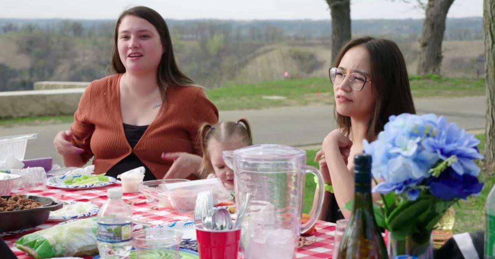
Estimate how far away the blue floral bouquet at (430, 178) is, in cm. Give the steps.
Edge pixels: (424, 114), (424, 242)
True size: about 24.5 cm
Size in the image = 242 - 114 = 128 px
Focal length: about 610 px
Distance = focal length * true size / size in the image = 610 * 24.5 / 128 = 116.8 cm
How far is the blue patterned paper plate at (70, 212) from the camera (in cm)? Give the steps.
Edge pixels: (49, 214), (99, 207)
True size: about 18.2 cm
Size in the image = sqrt((99 - 49)^2 + (214 - 207)^2) = 50 px
Distance = focal length * true size / size in the image = 610 * 18.2 / 50 = 222.0 cm
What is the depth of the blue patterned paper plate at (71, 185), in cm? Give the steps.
Edge pixels: (46, 182), (117, 182)
True size: about 33.3 cm
Size in the image = 117 - 46 = 71 px
Distance = focal length * true size / size in the image = 610 * 33.3 / 71 = 286.1 cm
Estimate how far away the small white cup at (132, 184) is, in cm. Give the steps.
Edge pixels: (120, 178), (143, 178)
True size: about 9.9 cm
Size in the image = 143 - 120 = 23 px
Distance = focal length * true size / size in the image = 610 * 9.9 / 23 = 262.6 cm
